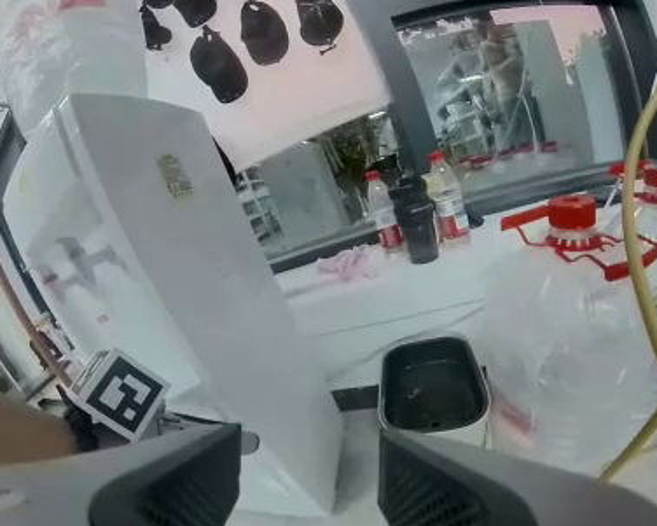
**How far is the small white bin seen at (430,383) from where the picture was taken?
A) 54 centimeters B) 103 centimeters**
A

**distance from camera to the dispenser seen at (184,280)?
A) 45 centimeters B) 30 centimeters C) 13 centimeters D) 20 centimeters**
B

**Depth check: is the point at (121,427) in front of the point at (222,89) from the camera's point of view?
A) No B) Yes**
B

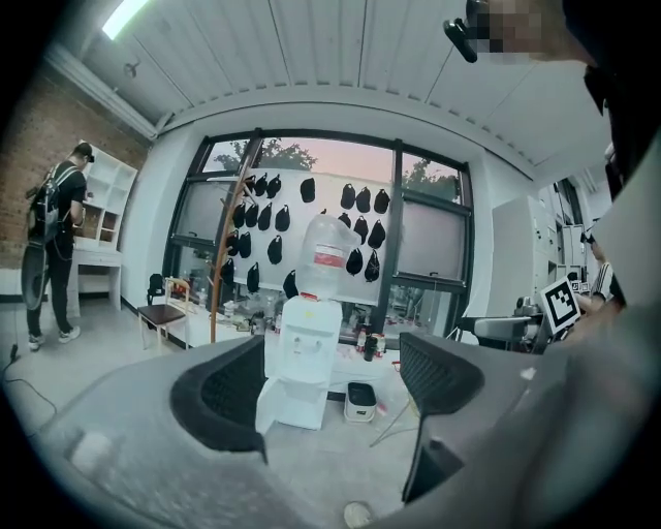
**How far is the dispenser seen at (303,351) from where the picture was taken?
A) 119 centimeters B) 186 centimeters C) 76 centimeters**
C

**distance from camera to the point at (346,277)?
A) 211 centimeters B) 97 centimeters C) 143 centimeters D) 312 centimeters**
C

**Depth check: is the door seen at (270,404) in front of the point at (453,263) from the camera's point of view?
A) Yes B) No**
A

